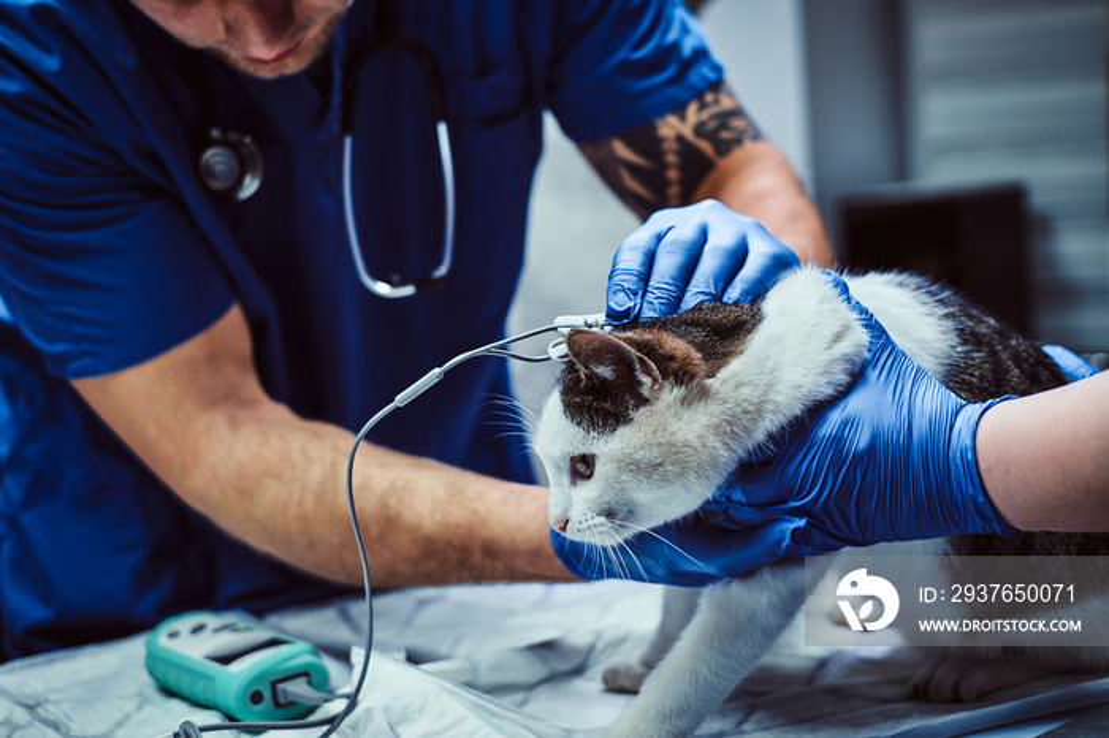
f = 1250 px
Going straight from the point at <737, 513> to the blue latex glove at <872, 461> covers seven centimetres.
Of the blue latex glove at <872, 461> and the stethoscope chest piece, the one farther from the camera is the stethoscope chest piece.
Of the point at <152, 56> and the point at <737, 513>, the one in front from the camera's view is the point at <737, 513>.
